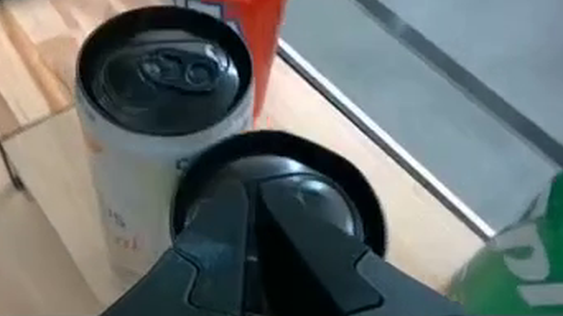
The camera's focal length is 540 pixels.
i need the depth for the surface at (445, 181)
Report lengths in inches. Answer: 57.6
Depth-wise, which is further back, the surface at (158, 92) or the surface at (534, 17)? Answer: surface at (534, 17)
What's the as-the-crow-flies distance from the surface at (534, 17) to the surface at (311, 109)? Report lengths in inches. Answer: 72.5
